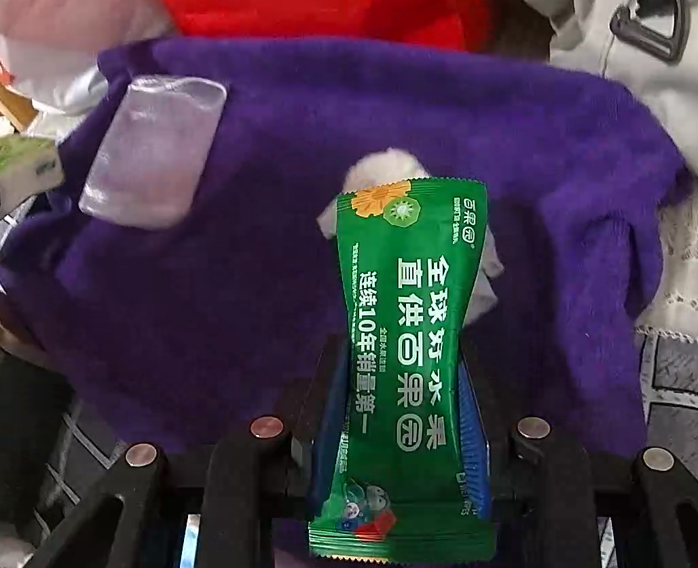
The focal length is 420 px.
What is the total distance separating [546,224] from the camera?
14.2 centimetres

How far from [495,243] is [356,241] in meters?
0.057

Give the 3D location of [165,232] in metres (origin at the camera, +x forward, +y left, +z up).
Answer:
(0.215, 0.102, 0.026)

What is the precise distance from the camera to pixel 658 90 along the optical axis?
4.87 inches

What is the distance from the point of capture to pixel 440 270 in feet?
0.401

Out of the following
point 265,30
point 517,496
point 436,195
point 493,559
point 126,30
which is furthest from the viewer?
point 126,30

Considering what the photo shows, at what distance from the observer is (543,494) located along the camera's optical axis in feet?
0.196

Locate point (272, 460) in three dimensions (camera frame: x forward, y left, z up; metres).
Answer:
(0.078, 0.016, -0.035)

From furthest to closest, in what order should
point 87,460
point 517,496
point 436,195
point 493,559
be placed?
1. point 87,460
2. point 436,195
3. point 493,559
4. point 517,496

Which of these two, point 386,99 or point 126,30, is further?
point 126,30

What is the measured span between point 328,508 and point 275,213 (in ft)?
0.457

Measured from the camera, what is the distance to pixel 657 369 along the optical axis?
12.6 cm

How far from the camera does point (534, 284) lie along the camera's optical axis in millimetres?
138

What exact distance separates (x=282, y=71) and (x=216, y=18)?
0.073 m

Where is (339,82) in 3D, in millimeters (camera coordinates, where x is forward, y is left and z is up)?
(208, 7, 108)

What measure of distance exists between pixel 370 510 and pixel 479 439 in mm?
42

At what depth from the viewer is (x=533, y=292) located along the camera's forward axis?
0.448 ft

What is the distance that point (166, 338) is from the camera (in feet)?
0.621

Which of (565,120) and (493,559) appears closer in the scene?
(493,559)

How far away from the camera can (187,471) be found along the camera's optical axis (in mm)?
76

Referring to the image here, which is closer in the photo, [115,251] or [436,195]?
[436,195]

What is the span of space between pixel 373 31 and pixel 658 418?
0.223 meters

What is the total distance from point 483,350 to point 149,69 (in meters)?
0.293
